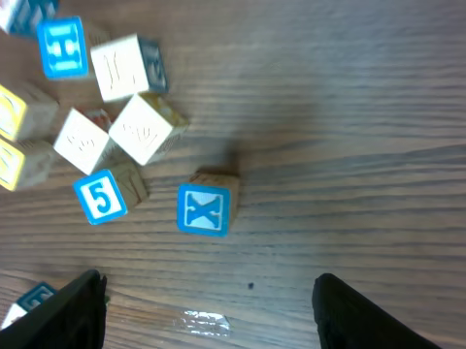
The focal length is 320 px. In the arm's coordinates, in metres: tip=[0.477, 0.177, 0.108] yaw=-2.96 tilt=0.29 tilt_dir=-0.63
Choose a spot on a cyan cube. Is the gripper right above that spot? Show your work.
Cyan cube: pixel (210, 194)
Going straight down, the gripper lands at: (253, 189)
Error right in the picture ≈ -0.021 m
Error up in the picture ≈ 0.005 m
Picture right, in the arm's axes = (cos(yaw), sin(yaw)) = (cos(-2.96), sin(-2.96)) = (-0.984, -0.181)
Picture up, in the arm's axes = (-sin(yaw), cos(yaw)) = (0.181, -0.984)
Move = error right · picture right + error up · picture up = -0.021 · (-0.984, -0.181) + 0.005 · (0.181, -0.984) = (0.022, -0.001) m
Target = tip + move = (0.477, 0.177) + (0.022, -0.001) = (0.499, 0.176) m
Length of the move = √(0.022² + (-0.001)²) = 0.022 m
Lined up (within 0.02 m)? 0.022 ≥ 0.02, so no
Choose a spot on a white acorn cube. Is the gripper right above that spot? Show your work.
White acorn cube: pixel (127, 61)
Going straight down, the gripper lands at: (253, 189)
Error right in the picture ≈ -0.069 m
Error up in the picture ≈ 0.078 m
Picture right, in the arm's axes = (cos(yaw), sin(yaw)) = (cos(-2.96), sin(-2.96)) = (-0.984, -0.181)
Picture up, in the arm's axes = (-sin(yaw), cos(yaw)) = (0.181, -0.984)
Move = error right · picture right + error up · picture up = -0.069 · (-0.984, -0.181) + 0.078 · (0.181, -0.984) = (0.082, -0.064) m
Target = tip + move = (0.477, 0.177) + (0.082, -0.064) = (0.559, 0.113) m
Length of the move = √(0.082² + (-0.064)²) = 0.104 m
Lined up (within 0.02 m)? 0.104 ≥ 0.02, so no
